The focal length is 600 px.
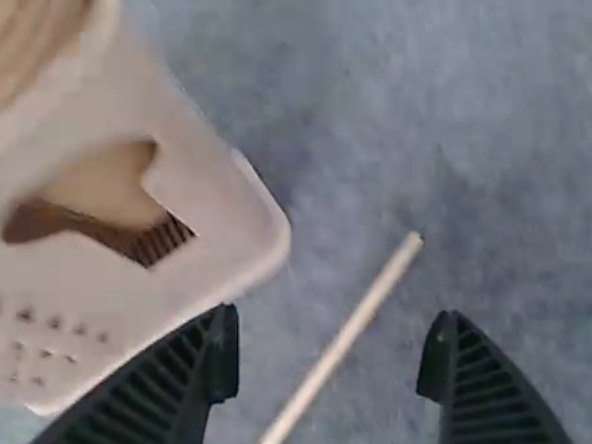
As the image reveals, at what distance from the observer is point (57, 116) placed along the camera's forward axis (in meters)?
0.135

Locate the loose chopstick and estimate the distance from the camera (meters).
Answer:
(308, 386), 0.242 meters

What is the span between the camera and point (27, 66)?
12.6 cm

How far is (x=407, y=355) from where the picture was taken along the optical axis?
9.30 inches

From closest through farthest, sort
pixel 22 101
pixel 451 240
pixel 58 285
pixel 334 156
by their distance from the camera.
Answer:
pixel 22 101
pixel 58 285
pixel 451 240
pixel 334 156

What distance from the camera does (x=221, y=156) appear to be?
197 mm

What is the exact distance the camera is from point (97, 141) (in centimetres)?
14.9

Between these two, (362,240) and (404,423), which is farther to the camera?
(362,240)

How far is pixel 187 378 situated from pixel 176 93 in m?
0.087

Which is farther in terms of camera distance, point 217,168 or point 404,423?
point 404,423

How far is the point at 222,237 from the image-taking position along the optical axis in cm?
22.4

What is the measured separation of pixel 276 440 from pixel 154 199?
11.3 centimetres

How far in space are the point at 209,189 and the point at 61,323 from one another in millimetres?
71

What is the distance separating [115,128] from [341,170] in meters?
0.142

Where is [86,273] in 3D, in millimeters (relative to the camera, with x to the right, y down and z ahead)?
(-67, 17, 193)

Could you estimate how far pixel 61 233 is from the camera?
0.563 ft

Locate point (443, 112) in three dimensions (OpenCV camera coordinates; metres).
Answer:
(0.066, -0.049, 0.273)

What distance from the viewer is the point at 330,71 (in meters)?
0.298
